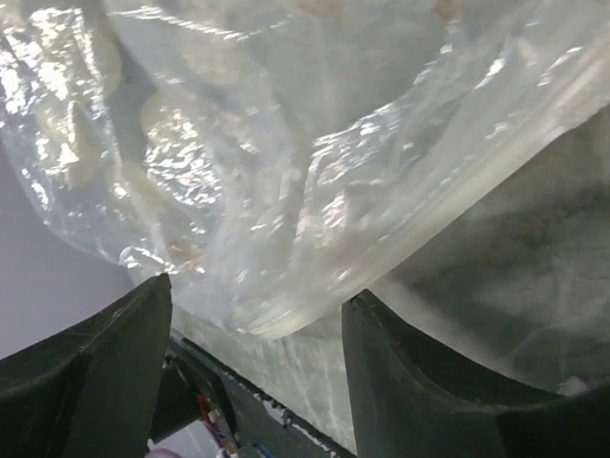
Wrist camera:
Roughly how far is point [564, 24] from point [296, 238] in the actual scene? I need it in centimetres. Return JSON. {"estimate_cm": 9.8}
need distance point [534, 303] to point [506, 5]
I need it in centimetres. Return JSON. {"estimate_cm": 6.1}
Measure point [80, 452] to point [440, 153], straight line. I need it in centimetres. Return JSON. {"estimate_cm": 8.9}
I'd like the distance from the camera to point [534, 303]. I need it in centimetres. Return JSON. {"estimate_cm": 11.3}
What's the depth of point [564, 24] in this frame? I need it in centimetres. Return JSON. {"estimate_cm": 8.2}
Depth estimate for point [80, 452], please. I need it in centimetres. Return JSON. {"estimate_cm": 7.8}
Does the camera see point [296, 238] from a shorter distance than point [506, 5]? Return JSON. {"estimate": false}
What depth would a depth sensor at the camera report for point [440, 153]? I need it in centimetres. Return JSON. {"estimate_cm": 11.3}
